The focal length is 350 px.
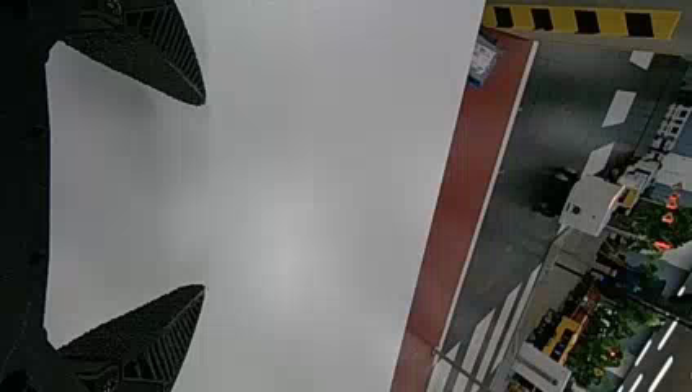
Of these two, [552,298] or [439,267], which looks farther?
[552,298]

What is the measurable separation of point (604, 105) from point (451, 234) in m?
3.818

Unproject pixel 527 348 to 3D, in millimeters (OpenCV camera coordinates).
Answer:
(3437, 2916, 6631)

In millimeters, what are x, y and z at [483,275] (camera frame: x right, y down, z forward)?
(1370, 803, 3509)

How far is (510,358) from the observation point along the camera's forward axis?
630.4cm

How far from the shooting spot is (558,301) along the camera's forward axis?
8024 mm

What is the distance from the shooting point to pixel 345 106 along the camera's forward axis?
275 millimetres

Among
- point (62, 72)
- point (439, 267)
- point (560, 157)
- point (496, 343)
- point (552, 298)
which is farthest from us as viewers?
point (552, 298)

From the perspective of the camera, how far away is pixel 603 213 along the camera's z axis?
11.197 ft

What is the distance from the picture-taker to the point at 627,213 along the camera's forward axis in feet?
26.600

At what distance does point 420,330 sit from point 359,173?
9.484 ft

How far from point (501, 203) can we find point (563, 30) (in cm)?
178.9

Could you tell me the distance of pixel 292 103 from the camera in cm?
24.0

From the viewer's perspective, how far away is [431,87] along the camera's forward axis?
1.133ft

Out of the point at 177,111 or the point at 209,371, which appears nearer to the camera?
the point at 177,111

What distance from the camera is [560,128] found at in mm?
3680

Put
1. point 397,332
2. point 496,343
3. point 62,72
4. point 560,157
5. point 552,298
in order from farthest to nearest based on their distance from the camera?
point 552,298, point 496,343, point 560,157, point 397,332, point 62,72

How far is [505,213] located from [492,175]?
0.721 meters

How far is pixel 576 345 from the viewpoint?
8147mm

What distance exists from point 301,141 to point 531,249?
515.4 cm

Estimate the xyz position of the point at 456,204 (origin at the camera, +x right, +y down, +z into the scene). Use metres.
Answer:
(0.779, 0.073, 2.507)

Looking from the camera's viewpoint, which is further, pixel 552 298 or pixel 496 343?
pixel 552 298

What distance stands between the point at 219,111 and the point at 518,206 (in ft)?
12.469
